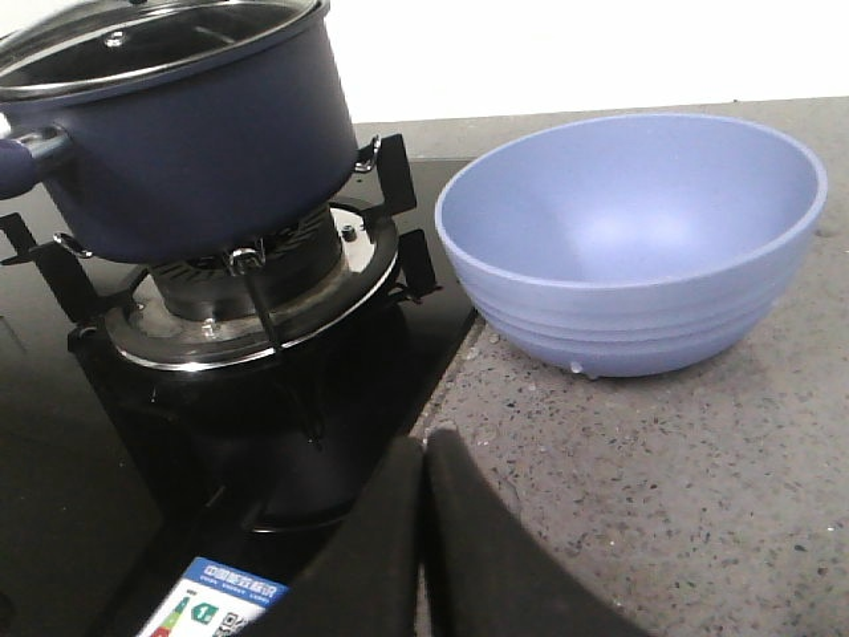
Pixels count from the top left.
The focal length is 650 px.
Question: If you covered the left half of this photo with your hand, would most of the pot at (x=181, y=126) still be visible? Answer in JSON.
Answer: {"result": "no"}

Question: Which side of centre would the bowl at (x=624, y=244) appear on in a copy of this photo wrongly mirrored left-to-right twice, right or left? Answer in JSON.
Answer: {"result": "right"}

